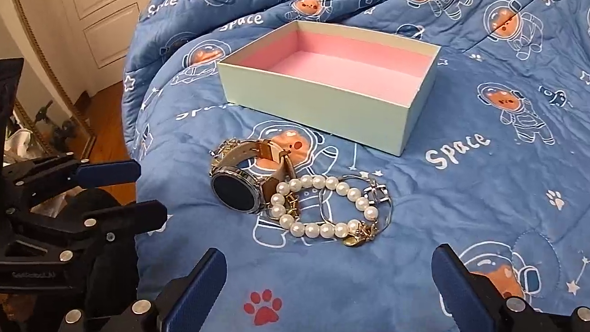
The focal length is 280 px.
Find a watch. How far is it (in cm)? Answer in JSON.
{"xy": [243, 191], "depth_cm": 18.5}
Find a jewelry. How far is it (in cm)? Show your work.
Location: (283, 210)
Endpoints: (271, 197), (391, 217)
Span in pixels = √((391 − 271)² + (217 − 197)²) = 122 px
Real span ≈ 8.5 cm
Depth = focal length × real span ÷ span in pixels = 280 × 8.5 ÷ 122 = 19.5 cm
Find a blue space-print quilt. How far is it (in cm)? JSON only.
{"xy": [548, 157], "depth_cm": 21.8}
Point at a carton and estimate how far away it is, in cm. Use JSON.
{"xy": [369, 101], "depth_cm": 20.3}
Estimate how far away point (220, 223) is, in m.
0.183
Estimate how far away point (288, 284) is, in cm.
15.3
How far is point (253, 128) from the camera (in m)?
0.252
